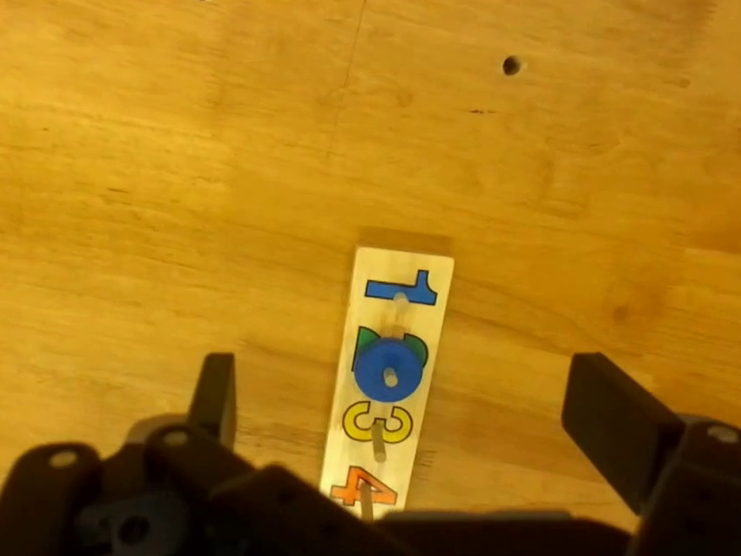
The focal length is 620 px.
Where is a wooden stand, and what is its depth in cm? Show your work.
Position in the image: (402, 261)
Endpoints: (337, 367), (430, 382)
Size in the image = √((430 - 337)² + (382 - 367)²) = 94 px
Actual size ≈ 5.7 cm
Depth = focal length × actual size / size in the image = 620 × 5.7 / 94 = 37.6 cm
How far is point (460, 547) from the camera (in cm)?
8.9
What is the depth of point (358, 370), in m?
0.359
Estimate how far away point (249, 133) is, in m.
0.334
